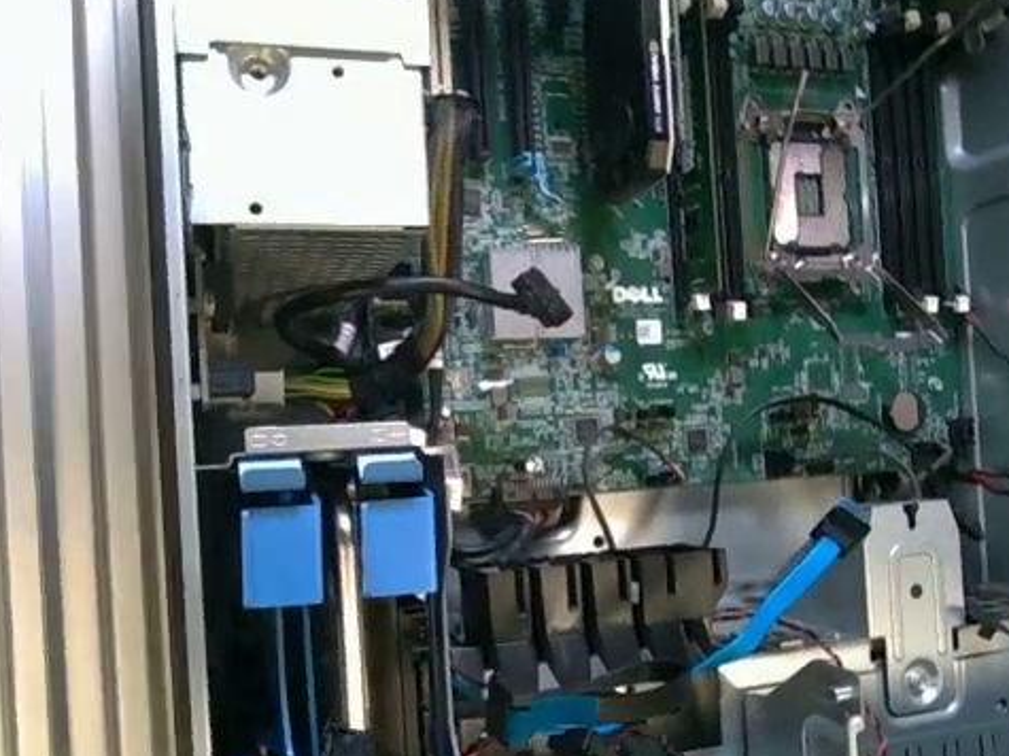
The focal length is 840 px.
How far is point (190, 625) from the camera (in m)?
0.202
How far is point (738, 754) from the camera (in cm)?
31.9
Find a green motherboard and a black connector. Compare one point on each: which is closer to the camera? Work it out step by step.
Green motherboard: at (653, 359), depth ≈ 40.5 cm
Black connector: at (540, 296), depth ≈ 30.9 cm
Depths: 30.9 < 40.5
Closer to the camera: black connector
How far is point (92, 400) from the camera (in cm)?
36.3
